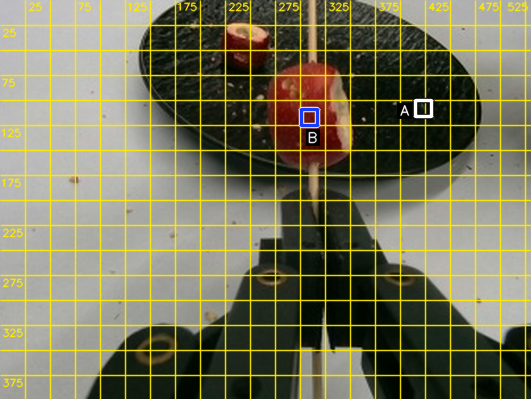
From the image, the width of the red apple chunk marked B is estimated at 0.02 metres.
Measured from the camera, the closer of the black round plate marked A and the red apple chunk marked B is the red apple chunk.
